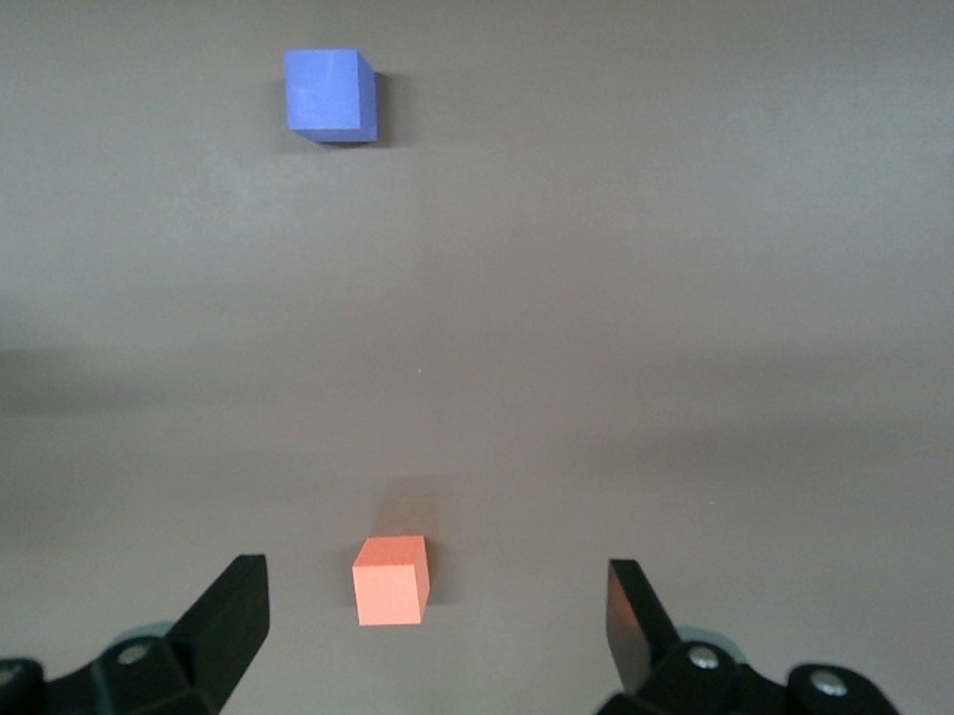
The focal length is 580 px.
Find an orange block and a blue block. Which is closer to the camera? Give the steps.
Orange block: at (389, 572), depth ≈ 54.5 cm
Blue block: at (330, 82), depth ≈ 45.8 cm
Compare the depths: 45.8 < 54.5
Answer: blue block
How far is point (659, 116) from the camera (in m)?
0.509
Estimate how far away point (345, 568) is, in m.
0.611
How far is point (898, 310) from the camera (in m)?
0.533
